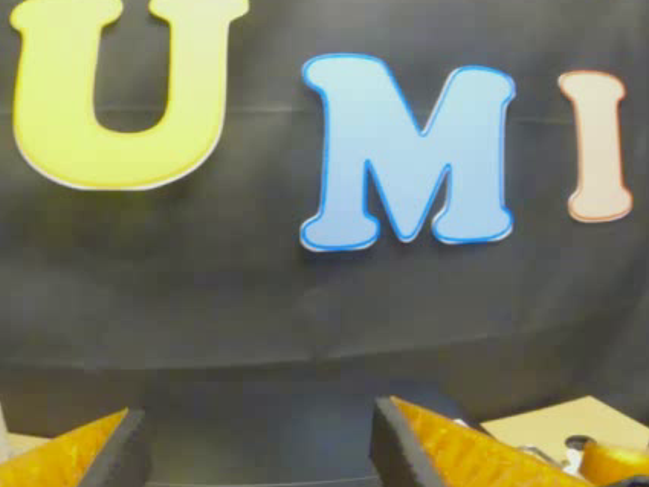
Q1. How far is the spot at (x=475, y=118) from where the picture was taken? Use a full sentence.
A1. The z-distance from the camera to the spot at (x=475, y=118) is 0.744 m.

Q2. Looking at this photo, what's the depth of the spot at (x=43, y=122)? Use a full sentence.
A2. The distance between the lens and the spot at (x=43, y=122) is 0.591 m.

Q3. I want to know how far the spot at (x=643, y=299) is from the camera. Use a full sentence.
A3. The estimated depth of the spot at (x=643, y=299) from the camera is 0.893 m.

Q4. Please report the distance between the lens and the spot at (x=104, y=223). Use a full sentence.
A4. From the look of it, the spot at (x=104, y=223) is 0.631 m from the camera.

